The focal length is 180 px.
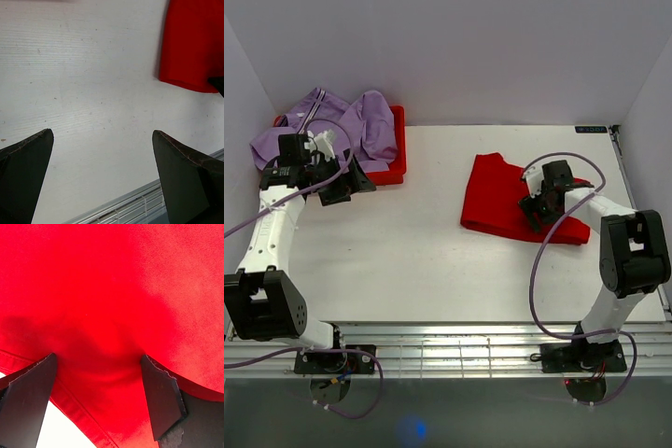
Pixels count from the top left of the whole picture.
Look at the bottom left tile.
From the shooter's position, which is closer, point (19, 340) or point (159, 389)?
point (159, 389)

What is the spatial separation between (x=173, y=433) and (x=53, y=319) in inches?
4.15

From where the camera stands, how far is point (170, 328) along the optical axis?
14.8 cm

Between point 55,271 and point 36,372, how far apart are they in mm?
71

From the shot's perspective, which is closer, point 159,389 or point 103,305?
point 159,389

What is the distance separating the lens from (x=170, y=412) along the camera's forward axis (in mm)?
85

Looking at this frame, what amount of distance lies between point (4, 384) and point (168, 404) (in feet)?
0.26

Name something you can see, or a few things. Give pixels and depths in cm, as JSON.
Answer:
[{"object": "folded red trousers", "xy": [96, 294], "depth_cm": 13.5}]

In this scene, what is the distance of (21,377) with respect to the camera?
90 millimetres

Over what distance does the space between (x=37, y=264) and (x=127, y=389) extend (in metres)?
0.12

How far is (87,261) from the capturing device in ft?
0.42

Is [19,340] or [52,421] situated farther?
[52,421]

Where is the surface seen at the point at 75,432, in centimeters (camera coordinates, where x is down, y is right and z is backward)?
(10.8, -4.1, -20.0)

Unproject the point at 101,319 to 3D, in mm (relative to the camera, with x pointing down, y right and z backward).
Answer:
(-13, -8, -139)

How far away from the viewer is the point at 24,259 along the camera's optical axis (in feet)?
0.40

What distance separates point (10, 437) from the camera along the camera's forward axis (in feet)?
0.25

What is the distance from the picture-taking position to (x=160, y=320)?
0.476ft

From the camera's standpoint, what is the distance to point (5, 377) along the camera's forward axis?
3.64 inches
